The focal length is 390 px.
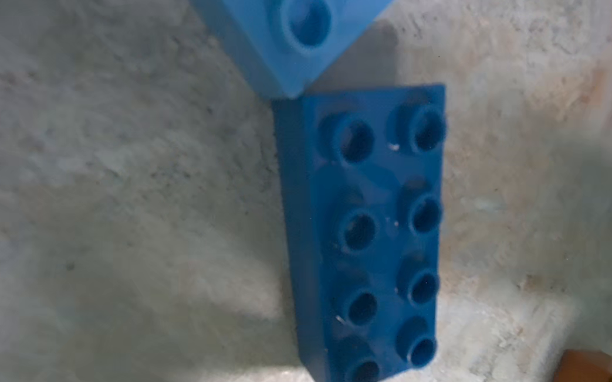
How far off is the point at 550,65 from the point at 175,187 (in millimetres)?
110

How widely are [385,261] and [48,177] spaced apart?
0.07 meters

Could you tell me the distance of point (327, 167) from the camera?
0.249 ft

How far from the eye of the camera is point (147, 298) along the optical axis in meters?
0.09

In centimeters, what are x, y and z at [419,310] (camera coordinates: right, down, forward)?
(2.8, 2.8, 9.1)

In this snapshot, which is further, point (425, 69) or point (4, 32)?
point (425, 69)

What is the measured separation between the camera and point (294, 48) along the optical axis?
65 mm

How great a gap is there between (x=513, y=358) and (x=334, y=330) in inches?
3.93

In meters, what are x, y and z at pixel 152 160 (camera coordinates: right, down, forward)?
(-0.030, -0.005, 0.082)

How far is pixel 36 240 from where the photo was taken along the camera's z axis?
7.6cm

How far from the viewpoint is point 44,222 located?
77mm

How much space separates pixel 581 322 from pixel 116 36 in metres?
0.18

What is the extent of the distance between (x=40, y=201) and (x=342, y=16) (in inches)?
2.44

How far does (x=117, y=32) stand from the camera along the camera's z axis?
0.253 ft

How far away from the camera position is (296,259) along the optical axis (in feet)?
0.30

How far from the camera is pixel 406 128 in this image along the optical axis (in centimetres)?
7.8

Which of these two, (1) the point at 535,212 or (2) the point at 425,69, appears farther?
(1) the point at 535,212

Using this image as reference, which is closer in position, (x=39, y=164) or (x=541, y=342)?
(x=39, y=164)

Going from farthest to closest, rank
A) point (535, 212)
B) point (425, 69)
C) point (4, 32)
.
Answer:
point (535, 212)
point (425, 69)
point (4, 32)

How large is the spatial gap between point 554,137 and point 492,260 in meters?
0.04

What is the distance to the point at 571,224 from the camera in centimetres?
13.8

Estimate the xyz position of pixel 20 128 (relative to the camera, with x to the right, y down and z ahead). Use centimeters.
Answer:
(-4.9, -0.9, 7.4)

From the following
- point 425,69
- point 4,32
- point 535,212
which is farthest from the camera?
point 535,212
